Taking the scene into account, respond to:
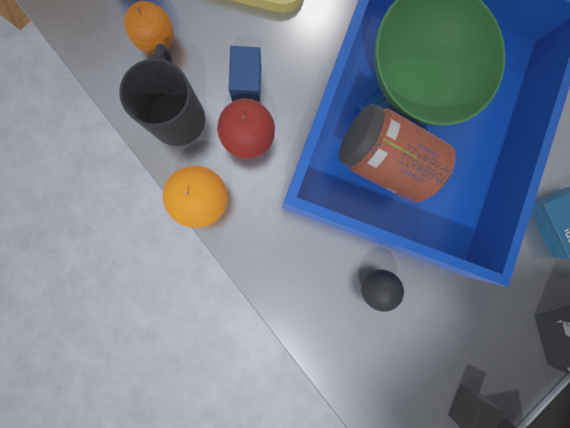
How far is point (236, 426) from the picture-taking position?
1014 mm

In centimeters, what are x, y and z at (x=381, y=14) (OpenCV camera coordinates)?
(15.0, -30.9, 44.7)

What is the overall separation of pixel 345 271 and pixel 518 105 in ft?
1.215

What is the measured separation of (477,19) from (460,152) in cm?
17.3

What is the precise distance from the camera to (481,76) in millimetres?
390

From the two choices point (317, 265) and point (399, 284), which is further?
point (317, 265)

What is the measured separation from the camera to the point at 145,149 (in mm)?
420

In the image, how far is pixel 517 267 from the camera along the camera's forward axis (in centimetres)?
44.0

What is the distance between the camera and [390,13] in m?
0.356

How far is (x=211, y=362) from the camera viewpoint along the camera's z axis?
1.021 m

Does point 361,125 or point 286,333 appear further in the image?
point 286,333

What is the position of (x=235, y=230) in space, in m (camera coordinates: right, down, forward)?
(-0.072, 0.023, 0.421)

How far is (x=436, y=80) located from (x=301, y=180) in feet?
0.833

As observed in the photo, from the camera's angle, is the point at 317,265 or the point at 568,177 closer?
the point at 317,265

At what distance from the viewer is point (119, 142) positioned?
104.5 cm

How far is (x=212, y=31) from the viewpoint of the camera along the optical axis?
0.435m

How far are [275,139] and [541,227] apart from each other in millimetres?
425
